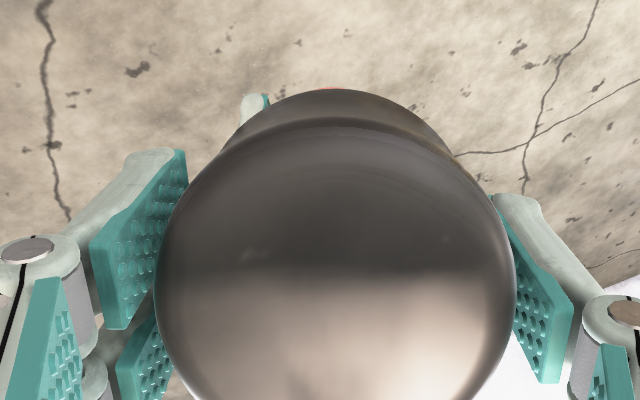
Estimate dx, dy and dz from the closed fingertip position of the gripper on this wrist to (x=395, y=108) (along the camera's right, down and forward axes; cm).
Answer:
(1.6, -3.7, 1.2)

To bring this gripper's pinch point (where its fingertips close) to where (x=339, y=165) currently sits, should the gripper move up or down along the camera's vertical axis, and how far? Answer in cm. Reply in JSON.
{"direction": "up", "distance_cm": 1.9}

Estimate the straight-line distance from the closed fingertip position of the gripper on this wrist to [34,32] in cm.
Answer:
131.5

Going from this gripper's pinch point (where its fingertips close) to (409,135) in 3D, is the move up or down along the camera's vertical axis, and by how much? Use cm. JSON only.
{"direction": "up", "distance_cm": 2.5}

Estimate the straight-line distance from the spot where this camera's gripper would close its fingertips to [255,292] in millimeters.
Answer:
36

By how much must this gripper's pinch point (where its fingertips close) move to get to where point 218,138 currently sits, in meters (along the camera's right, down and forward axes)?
(-0.289, -0.186, 1.450)

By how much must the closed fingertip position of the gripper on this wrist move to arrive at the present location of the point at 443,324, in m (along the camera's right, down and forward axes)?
(0.018, 0.009, -0.032)

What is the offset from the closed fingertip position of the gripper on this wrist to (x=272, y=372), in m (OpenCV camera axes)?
(-0.012, 0.018, -0.029)

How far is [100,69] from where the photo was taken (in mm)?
1331

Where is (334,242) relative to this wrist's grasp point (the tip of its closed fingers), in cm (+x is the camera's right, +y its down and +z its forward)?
(-0.1, -0.6, -3.5)

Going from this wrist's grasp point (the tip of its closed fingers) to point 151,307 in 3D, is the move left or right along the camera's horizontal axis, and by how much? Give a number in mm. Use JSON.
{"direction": "left", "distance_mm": 40}

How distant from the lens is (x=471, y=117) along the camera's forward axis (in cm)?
184.3

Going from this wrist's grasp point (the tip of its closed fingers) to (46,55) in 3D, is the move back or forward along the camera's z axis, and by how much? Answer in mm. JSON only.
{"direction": "forward", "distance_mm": 1136}

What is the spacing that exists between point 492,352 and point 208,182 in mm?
59

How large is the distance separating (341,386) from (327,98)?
0.066 meters

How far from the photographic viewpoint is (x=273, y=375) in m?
0.103

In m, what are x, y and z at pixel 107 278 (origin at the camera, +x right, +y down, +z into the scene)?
(-0.037, 0.014, 0.097)

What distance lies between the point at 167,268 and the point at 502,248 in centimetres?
6.0

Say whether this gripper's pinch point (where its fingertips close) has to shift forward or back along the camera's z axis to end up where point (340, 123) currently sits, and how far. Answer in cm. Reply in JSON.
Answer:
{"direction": "back", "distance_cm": 3.5}

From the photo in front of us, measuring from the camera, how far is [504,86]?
5.873 ft
